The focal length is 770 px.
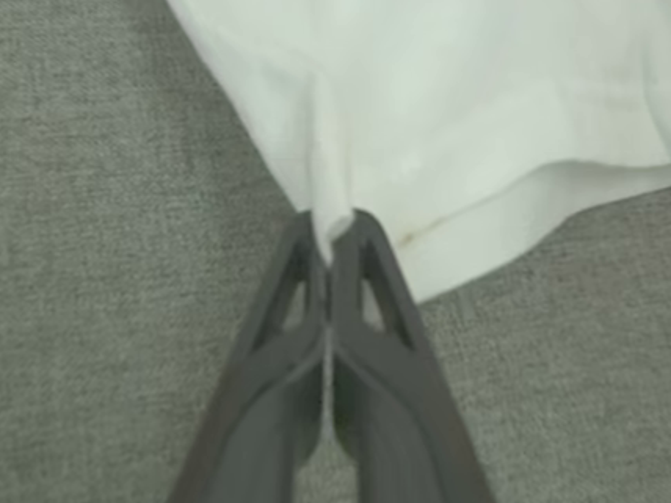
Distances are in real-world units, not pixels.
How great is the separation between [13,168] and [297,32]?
0.054 metres

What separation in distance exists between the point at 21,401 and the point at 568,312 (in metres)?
0.094

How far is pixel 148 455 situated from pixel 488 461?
0.179ft

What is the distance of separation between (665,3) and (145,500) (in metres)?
0.134

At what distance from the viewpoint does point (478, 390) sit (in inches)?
5.29

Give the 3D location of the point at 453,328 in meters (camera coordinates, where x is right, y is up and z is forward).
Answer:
(0.020, -0.013, 0.137)

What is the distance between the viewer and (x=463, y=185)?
126mm

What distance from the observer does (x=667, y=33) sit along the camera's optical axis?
0.497 feet

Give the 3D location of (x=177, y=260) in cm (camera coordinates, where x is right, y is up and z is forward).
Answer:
(-2.7, -0.2, 13.0)

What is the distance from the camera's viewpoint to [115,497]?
117 millimetres

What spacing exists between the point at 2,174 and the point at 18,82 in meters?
0.018

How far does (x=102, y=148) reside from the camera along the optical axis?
0.133 meters

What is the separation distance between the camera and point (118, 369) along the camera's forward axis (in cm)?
12.3

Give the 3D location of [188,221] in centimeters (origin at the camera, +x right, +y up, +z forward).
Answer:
(-2.5, 0.5, 13.2)

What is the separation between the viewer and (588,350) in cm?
14.2

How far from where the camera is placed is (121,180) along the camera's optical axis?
132 mm

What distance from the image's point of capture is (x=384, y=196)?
120 mm
